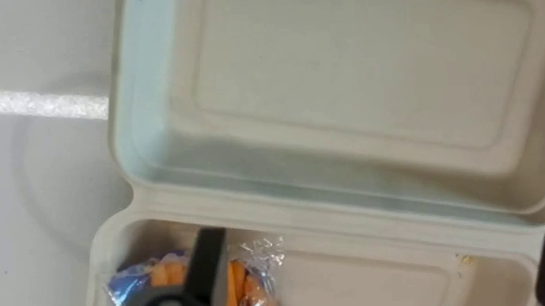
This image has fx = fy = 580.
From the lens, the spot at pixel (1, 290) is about 0.326 m away.
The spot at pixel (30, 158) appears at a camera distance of 0.303 m.
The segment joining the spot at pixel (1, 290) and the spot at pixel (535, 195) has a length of 0.298 m.
